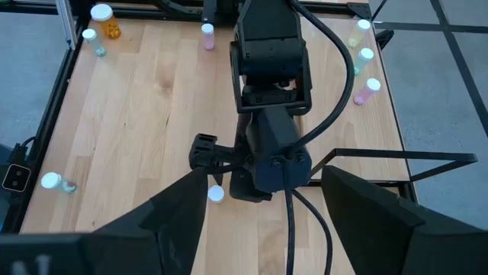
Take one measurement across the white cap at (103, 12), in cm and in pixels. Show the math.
Actual size ≈ 4.7 cm
Edges: (91, 12), (112, 12)
Size in the image = 112 − 91 = 21 px
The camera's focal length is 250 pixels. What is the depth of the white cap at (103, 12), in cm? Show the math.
Distance from the camera = focal length × actual size ÷ size in the image = 250 × 4.7 ÷ 21 = 56.0 cm
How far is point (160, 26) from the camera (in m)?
0.63
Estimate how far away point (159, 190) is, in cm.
47.2
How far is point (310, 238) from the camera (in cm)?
45.1
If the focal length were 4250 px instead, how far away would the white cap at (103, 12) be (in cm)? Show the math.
Distance from the camera = focal length × actual size ÷ size in the image = 4250 × 4.7 ÷ 21 = 951.2 cm
